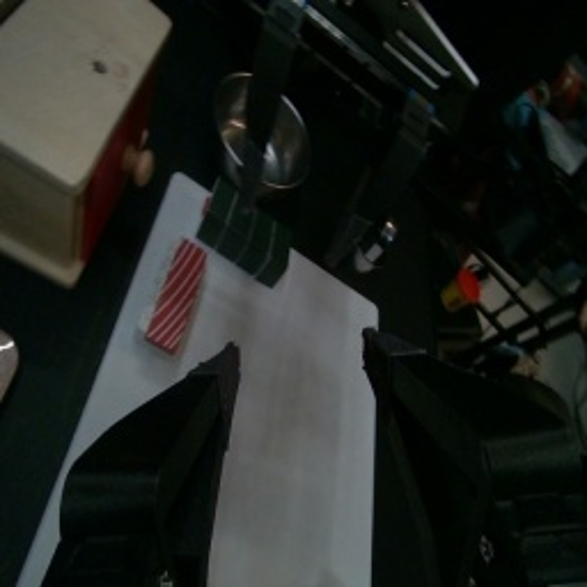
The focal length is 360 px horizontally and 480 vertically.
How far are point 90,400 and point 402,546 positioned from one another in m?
0.33

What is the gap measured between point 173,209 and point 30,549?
24.0 cm

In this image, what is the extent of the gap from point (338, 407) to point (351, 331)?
0.258 ft

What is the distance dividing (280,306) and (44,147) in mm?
241

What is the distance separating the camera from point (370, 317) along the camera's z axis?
1.536 feet

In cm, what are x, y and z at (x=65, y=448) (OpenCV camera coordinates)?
(-16.8, 8.4, 26.1)

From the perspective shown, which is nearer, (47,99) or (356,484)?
(47,99)

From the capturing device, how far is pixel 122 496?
6.9 cm

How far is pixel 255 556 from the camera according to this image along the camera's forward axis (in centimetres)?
30.6

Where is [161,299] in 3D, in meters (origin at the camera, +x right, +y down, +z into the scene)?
(-0.113, 0.002, 0.306)

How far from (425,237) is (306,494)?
39.0 centimetres

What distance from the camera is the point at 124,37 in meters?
0.28

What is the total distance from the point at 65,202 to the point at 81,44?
0.09 metres

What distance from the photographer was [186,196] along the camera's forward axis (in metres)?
0.38

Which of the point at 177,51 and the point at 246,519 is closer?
the point at 246,519

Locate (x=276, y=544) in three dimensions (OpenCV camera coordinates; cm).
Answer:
(-1.6, 16.6, 31.8)

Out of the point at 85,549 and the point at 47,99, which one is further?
the point at 47,99

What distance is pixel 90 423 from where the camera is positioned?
0.27 metres

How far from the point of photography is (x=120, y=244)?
0.33 metres

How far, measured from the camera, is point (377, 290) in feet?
1.62

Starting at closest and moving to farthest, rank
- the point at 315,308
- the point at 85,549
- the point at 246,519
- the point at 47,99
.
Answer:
the point at 85,549 < the point at 47,99 < the point at 246,519 < the point at 315,308

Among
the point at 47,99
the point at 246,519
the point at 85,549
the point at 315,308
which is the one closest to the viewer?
the point at 85,549

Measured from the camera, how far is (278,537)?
0.32 metres
